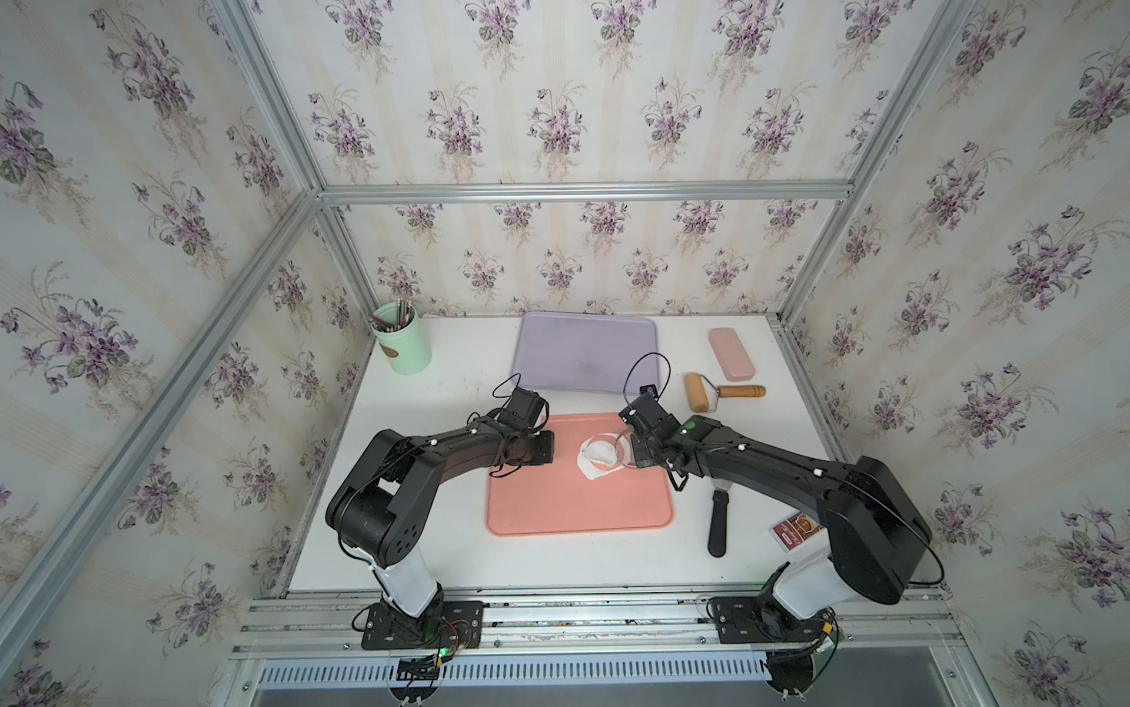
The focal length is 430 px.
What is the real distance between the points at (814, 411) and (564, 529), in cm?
68.3
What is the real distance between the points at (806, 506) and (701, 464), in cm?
14.1
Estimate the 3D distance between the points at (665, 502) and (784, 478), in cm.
41.5
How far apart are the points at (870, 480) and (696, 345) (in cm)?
73.0
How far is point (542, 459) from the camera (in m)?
0.848
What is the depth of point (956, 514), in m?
0.758
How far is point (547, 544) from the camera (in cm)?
83.9
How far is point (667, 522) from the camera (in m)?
0.855
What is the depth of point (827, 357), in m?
1.104
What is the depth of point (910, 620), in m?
0.758
